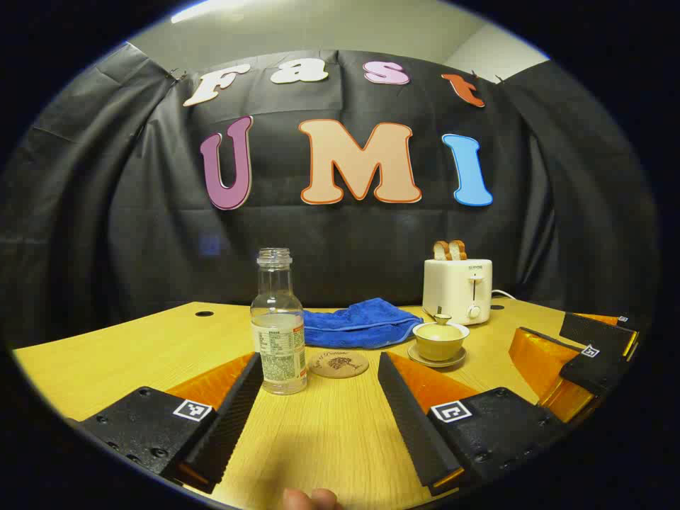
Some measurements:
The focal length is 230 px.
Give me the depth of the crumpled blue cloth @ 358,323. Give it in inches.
Approximately 16.7 in
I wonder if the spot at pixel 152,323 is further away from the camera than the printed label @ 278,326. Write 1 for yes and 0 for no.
1
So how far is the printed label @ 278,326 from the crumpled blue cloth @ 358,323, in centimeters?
Approximately 24.1 cm
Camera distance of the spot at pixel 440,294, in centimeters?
Approximately 47.4 cm
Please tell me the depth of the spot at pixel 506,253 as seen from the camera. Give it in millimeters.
Approximately 576 mm
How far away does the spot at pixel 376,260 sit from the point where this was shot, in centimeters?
Approximately 62.5 cm
